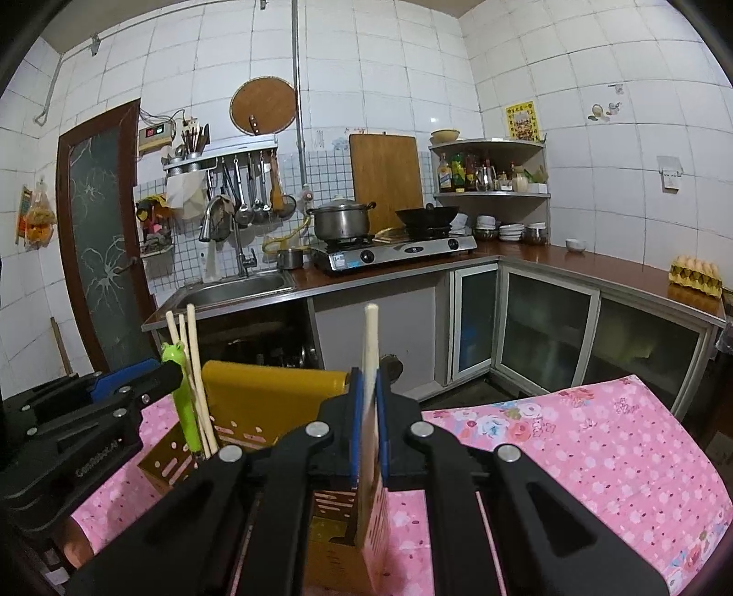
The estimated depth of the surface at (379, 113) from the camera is 1.40 meters.
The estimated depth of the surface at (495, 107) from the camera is 1.50 meters.
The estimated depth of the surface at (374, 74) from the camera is 1.31 meters.
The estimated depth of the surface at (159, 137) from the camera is 0.96 meters.
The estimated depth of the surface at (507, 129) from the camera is 1.49 meters.
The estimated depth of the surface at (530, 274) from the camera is 1.07 meters.
